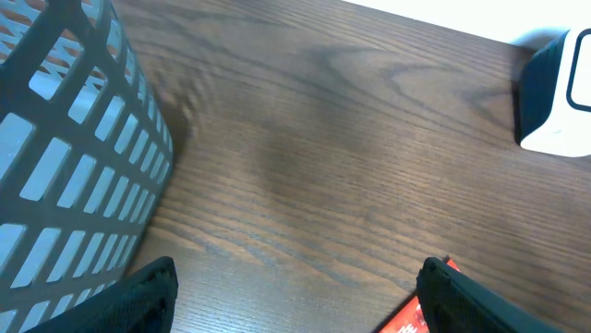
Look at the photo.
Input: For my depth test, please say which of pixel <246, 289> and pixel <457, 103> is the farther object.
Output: pixel <457, 103>
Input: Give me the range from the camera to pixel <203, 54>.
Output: approx. 36.3 cm
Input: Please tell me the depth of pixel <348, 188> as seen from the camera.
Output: approx. 33.0 cm
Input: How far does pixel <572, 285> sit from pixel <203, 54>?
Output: approx. 49.2 cm
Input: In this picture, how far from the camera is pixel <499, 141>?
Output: approx. 36.5 cm
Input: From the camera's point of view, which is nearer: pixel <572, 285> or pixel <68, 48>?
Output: pixel <68, 48>
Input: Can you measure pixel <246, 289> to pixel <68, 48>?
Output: approx. 24.1 cm
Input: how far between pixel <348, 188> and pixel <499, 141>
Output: approx. 20.2 cm
